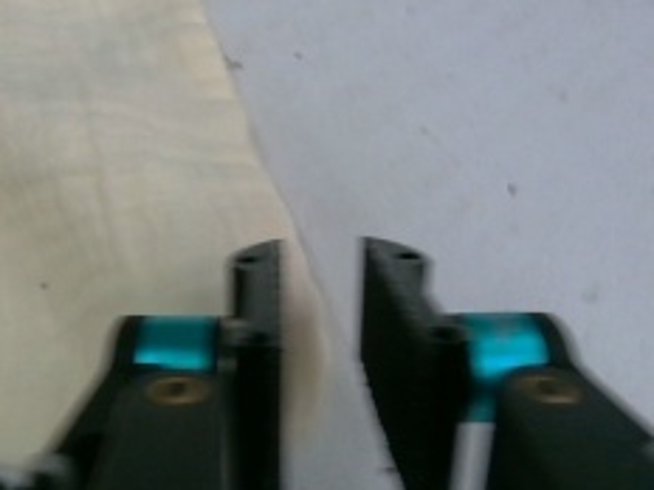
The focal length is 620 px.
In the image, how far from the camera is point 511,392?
7.1 cm

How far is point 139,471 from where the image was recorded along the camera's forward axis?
0.176ft

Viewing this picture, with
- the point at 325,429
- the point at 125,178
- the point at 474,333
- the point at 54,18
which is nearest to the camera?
the point at 474,333

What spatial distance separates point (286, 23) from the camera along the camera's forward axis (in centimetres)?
17.8

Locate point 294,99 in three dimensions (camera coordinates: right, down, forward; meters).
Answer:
(-0.009, -0.039, 0.166)

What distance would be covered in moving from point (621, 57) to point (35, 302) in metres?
0.171

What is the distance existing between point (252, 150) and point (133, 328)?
0.086m

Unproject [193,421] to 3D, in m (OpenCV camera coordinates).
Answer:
(-0.014, 0.018, 0.062)

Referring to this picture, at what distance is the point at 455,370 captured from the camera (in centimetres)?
7.9

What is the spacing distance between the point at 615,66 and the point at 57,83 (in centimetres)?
15.5

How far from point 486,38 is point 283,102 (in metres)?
0.063

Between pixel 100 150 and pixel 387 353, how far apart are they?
99 mm

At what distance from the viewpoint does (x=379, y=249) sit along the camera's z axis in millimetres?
103

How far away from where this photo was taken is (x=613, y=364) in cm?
14.2

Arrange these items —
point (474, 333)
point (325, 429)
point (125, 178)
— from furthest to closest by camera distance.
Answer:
point (125, 178) > point (325, 429) > point (474, 333)

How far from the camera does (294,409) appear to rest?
0.129 m

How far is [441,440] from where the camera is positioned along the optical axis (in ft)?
0.265

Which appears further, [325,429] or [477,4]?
[477,4]

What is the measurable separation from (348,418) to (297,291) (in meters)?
0.031

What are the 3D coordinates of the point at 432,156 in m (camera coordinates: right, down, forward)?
(0.027, -0.023, 0.162)

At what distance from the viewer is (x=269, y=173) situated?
0.155 metres

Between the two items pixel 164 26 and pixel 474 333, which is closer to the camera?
pixel 474 333
